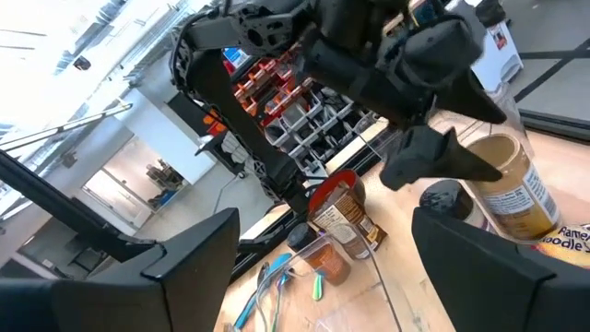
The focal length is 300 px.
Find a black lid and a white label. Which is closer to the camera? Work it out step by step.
Black lid: at (301, 236), depth ≈ 43.6 cm
White label: at (531, 179), depth ≈ 27.1 cm
Depths: 27.1 < 43.6
Closer: white label
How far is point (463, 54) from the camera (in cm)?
22.6
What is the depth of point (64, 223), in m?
0.60
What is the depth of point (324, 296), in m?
0.47
